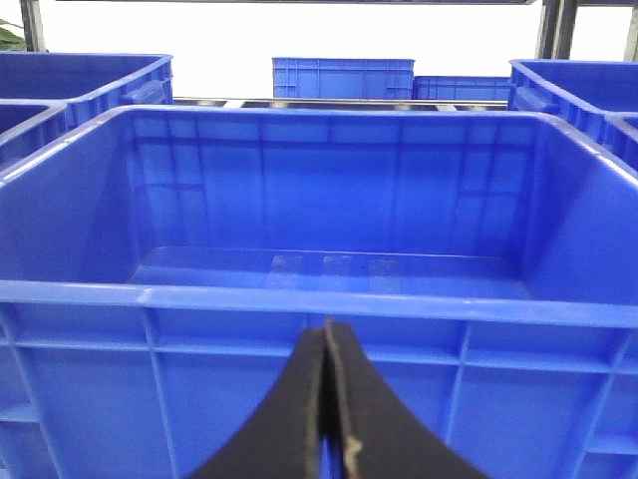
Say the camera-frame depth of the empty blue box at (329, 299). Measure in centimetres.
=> 21.3 centimetres
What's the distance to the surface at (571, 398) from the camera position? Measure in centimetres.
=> 22.5 centimetres
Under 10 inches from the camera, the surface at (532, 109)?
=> No
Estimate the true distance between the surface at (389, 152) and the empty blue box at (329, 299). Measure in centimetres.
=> 30.7 centimetres
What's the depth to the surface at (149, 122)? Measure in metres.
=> 0.497 metres
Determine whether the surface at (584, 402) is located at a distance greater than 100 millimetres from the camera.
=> Yes
